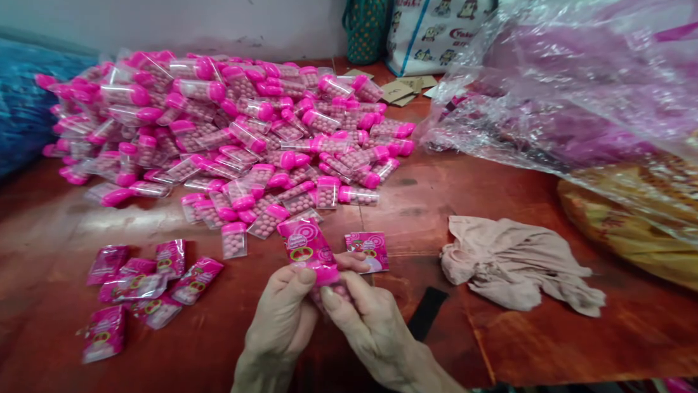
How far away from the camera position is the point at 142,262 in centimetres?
28.4

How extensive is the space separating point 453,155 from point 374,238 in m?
0.263

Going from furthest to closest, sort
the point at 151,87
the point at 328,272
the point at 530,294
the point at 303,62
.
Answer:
1. the point at 303,62
2. the point at 151,87
3. the point at 530,294
4. the point at 328,272

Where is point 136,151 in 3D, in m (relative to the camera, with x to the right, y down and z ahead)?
(-0.376, -0.105, 0.327)

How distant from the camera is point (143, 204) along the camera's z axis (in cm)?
35.7

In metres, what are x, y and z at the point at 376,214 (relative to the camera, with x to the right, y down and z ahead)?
(0.044, 0.040, 0.338)

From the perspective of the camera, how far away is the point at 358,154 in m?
0.344

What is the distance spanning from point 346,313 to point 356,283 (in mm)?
30

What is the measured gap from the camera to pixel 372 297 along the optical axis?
6.84 inches

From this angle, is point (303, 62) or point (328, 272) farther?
point (303, 62)

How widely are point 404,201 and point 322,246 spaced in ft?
0.679

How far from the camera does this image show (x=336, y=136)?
359 mm

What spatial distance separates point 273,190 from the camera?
0.361m

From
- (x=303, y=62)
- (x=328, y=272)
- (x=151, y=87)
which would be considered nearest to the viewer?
(x=328, y=272)

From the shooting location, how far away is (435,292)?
282mm

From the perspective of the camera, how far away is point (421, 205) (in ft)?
1.131

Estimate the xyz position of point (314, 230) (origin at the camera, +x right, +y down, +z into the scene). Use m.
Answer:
(-0.034, 0.044, 0.192)

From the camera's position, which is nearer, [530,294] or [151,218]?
[530,294]

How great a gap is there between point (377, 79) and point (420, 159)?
347mm

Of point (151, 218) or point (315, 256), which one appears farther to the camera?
point (151, 218)

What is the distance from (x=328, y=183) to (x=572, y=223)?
1.286ft

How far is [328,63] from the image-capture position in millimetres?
561

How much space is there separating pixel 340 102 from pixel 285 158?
0.175 meters
